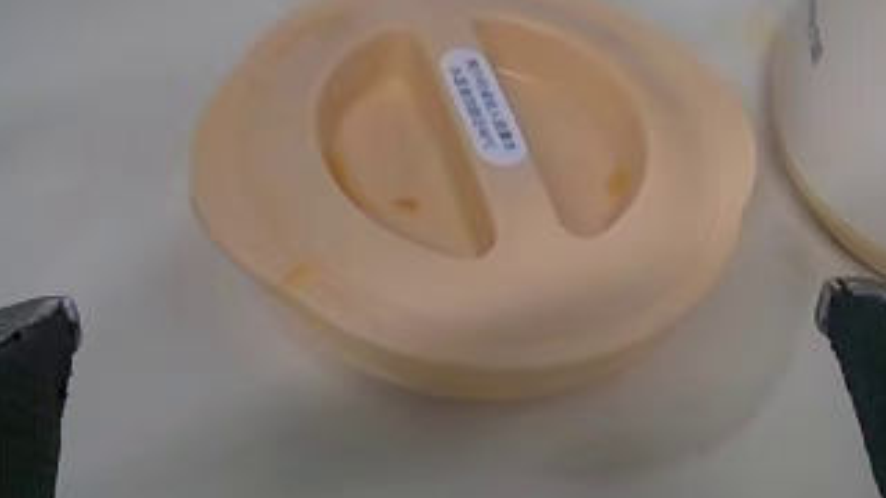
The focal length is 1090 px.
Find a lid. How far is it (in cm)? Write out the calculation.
Position in the image: (469, 167)
Endpoints: (300, 12), (658, 330)
Size in pixels = sqrt((658 - 300)^2 + (330 - 12)^2) = 479 px
Actual size ≈ 12.4 cm
Depth = focal length * actual size / size in pixels = 1090 * 12.4 / 479 = 28.2 cm
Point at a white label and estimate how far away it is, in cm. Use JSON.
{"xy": [483, 103], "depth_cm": 26.9}
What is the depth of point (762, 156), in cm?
30.1
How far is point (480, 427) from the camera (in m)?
0.25
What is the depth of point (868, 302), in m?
0.10
